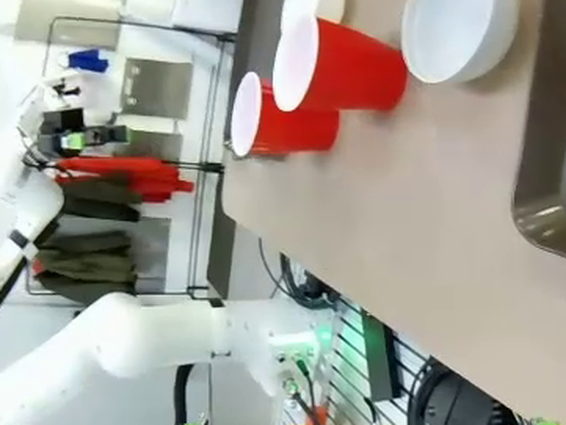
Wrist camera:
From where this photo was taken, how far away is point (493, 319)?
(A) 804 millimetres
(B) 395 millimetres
(B)
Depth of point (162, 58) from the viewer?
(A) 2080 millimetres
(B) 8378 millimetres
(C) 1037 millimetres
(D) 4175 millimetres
(D)
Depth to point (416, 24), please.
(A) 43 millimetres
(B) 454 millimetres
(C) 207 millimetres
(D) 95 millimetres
(B)
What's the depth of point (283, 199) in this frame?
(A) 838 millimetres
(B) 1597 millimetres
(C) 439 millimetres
(A)
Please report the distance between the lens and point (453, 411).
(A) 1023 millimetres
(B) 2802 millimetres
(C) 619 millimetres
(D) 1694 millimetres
(C)
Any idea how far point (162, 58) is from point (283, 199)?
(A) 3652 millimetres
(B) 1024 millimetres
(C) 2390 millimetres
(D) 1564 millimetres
(A)
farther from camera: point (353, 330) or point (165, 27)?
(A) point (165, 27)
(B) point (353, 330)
(A)
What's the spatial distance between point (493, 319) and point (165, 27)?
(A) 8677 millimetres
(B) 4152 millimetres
(B)
